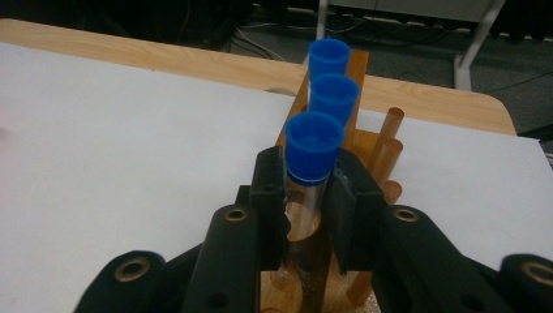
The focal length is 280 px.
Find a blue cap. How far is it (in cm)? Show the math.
Position in the image: (313, 129)
Opposite edges: (314, 112), (314, 184)
Apparent size = 184 - 112 = 72 px
Actual size ≈ 2.0 cm
Distance from the camera = focal length × actual size / apparent size = 280 × 2.0 / 72 = 7.8 cm
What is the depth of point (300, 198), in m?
0.085
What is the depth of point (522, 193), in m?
0.213
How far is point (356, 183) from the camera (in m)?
0.077
